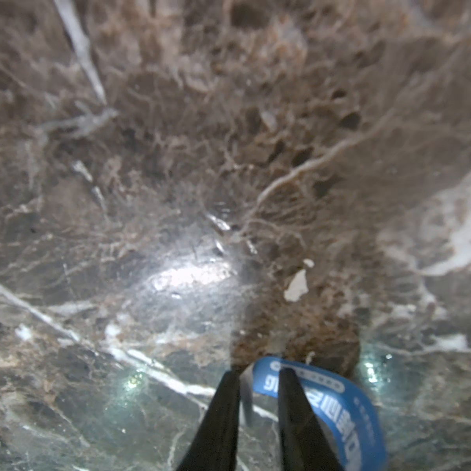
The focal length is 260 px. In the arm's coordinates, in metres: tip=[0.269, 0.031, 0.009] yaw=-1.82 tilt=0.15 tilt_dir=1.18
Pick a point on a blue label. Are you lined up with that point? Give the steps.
Blue label: at (342, 404)
Going straight down, the gripper lands at: (260, 379)
Error right in the picture ≈ 0.028 m
Error up in the picture ≈ -0.002 m
Picture right, in the arm's axes = (cos(yaw), sin(yaw)) = (cos(-1.82), sin(-1.82)) = (-0.247, -0.969)
Picture up, in the arm's axes = (-sin(yaw), cos(yaw)) = (0.969, -0.247)
Move = error right × picture right + error up × picture up = 0.028 × (-0.247, -0.969) + (-0.002) × (0.969, -0.247) = (-0.009, -0.027) m
Target = tip + move = (0.269, 0.031) + (-0.009, -0.027) = (0.260, 0.004) m
Length of the move = √((-0.009)² + (-0.027)²) = 0.028 m
Lined up (within 0.02 m)? 0.028 ≥ 0.02, so no
